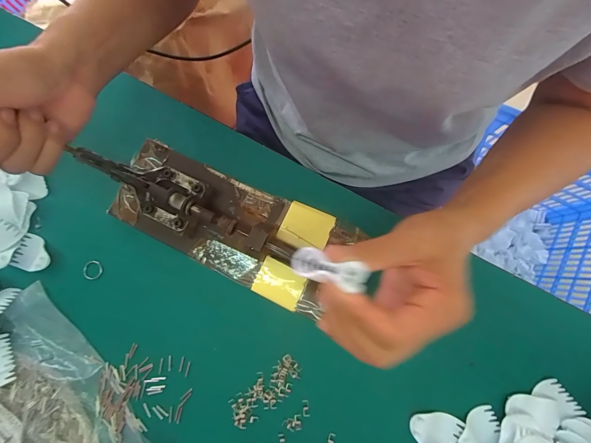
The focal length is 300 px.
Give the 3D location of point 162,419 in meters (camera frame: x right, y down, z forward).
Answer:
(-0.139, 0.206, 0.310)

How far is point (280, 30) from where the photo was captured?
23.2cm

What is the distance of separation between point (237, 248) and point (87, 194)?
0.20 metres

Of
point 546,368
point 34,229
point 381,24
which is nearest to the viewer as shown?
point 381,24

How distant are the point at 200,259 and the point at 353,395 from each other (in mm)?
213

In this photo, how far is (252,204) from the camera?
12.94 inches

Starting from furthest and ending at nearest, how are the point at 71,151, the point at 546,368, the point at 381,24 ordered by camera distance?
1. the point at 546,368
2. the point at 71,151
3. the point at 381,24

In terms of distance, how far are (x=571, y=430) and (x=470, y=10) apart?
0.37 meters

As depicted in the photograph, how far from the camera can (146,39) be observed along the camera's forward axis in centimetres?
30.4

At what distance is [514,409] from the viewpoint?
0.28 metres

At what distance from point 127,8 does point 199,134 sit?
137 millimetres

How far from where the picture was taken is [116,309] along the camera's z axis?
0.33 m

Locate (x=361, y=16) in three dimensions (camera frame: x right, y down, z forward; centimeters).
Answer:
(4.5, -14.2, 20.6)

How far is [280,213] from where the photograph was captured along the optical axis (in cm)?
32.6

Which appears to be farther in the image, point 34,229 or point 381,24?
point 34,229

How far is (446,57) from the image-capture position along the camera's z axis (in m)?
0.20

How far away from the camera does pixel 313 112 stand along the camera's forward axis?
32.4 centimetres

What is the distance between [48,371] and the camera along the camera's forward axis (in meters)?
0.31

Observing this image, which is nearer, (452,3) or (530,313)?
(452,3)

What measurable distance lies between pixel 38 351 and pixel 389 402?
36.8 cm

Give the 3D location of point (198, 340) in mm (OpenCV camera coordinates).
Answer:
(-105, 128, 320)

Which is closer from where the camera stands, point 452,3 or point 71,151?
point 452,3

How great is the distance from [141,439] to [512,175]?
0.43 metres
